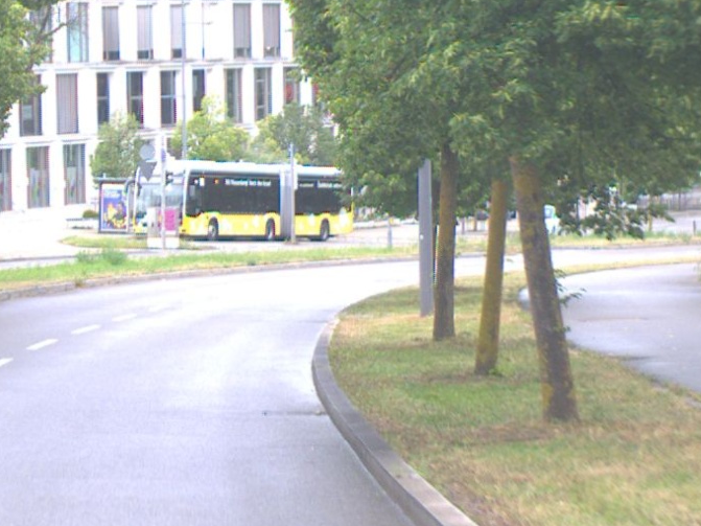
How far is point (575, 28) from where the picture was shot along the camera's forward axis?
73.1ft

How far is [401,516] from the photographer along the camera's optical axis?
61.7ft

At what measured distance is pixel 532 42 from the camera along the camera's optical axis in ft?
72.6

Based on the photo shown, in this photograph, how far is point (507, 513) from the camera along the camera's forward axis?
1825cm

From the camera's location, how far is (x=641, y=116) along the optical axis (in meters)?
24.8

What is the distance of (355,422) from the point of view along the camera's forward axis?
2692 cm

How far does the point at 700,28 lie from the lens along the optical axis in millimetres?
21483

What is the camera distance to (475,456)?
22169 millimetres

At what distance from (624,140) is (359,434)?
9.15ft

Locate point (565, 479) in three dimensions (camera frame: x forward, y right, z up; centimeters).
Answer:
(2040, 121, -122)

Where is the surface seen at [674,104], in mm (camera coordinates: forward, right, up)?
(25143, 2247, 1097)

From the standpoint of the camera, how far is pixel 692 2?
70.7ft

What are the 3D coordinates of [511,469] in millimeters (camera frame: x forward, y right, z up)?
(21099, 943, -1201)
